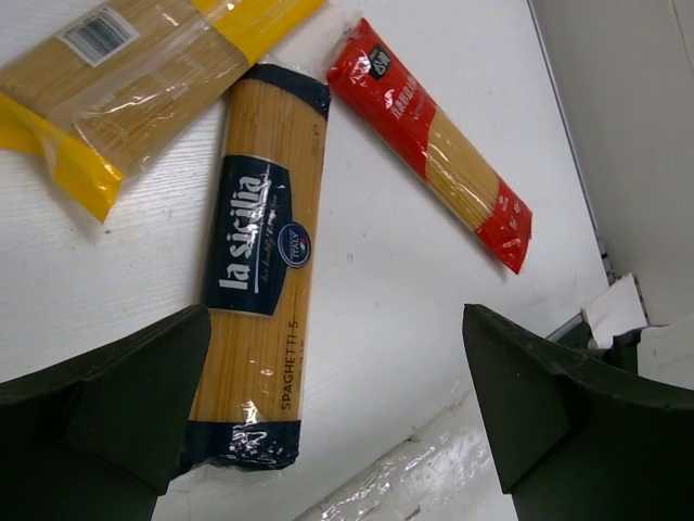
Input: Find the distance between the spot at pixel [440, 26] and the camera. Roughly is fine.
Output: It's roughly 48 cm from the lens.
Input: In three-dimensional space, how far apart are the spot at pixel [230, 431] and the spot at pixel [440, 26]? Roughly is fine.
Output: 48 cm
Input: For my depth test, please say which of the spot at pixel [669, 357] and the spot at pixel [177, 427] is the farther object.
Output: The spot at pixel [669, 357] is farther.
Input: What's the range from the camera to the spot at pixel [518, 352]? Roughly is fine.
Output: Looks like 10 cm.
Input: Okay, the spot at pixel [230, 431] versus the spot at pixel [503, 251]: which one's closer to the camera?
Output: Should be the spot at pixel [230, 431].
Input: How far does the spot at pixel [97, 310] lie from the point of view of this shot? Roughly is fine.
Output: Its depth is about 24 cm.
